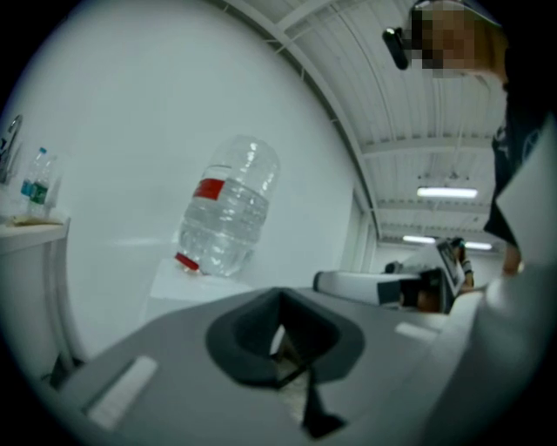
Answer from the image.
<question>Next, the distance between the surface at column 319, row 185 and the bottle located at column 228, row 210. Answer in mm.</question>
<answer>1155 mm</answer>
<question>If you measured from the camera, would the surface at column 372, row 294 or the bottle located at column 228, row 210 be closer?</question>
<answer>the surface at column 372, row 294</answer>
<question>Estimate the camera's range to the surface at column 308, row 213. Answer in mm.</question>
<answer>1138 mm</answer>
